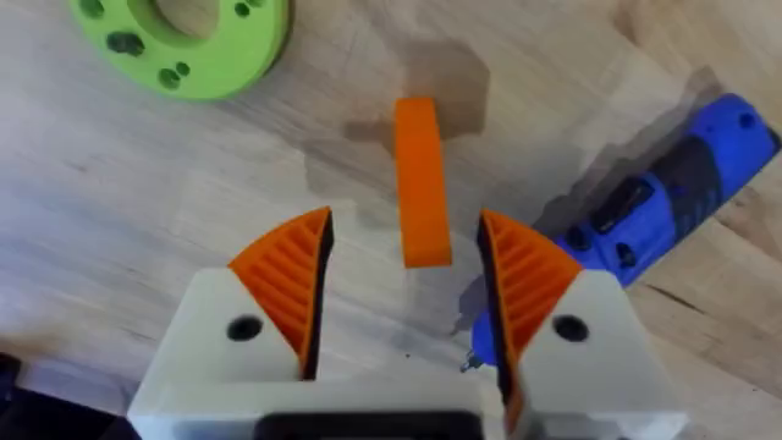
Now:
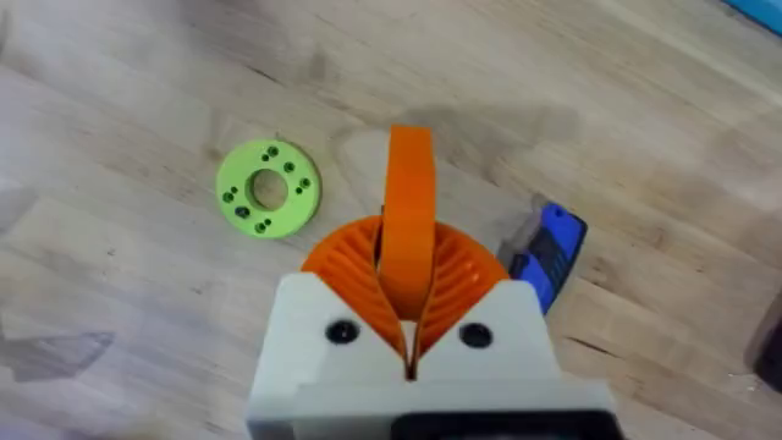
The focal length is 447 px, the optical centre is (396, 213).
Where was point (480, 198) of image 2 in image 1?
[596, 65]
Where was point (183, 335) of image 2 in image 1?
[71, 228]
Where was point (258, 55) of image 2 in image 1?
out of view
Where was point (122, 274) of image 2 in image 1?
out of view
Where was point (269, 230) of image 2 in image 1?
[187, 85]
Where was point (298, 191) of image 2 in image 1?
[241, 10]
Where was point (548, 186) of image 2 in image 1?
[731, 59]
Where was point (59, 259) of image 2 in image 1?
out of view
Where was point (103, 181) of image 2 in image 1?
out of view
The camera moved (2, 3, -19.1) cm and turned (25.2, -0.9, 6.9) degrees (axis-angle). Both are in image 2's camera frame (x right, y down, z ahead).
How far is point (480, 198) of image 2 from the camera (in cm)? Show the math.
Same point in image 1: (596, 65)
Lens distortion: small
With the camera's turn undone = (596, 65) rotated by (-25.2, 0.9, -6.9) degrees = (587, 244)
Shift in x = 587 - 480 = 107 px
Pixels from centre = 587 - 396 = 191 px
Depth = (focal length * move right - pixels from centre * move ahead) / shift = (447 * 2 - 191 * (-19.1)) / 107 = (894 - (-3648.1)) / 107 = 4542.1 / 107 = 42.4 cm
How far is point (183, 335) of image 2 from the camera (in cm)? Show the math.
Same point in image 1: (71, 228)
Lens distortion: small
With the camera's turn undone = (71, 228) rotated by (-25.2, 0.9, -6.9) degrees = (53, 487)
Shift in y = 487 - 335 = 152 px
Pixels from centre = 487 - 213 = 274 px
Depth = (focal length * move down - pixels from centre * move ahead) / shift = (447 * 3 - 274 * (-19.1)) / 152 = (1341 - (-5233.4)) / 152 = 6574.4 / 152 = 43.3 cm
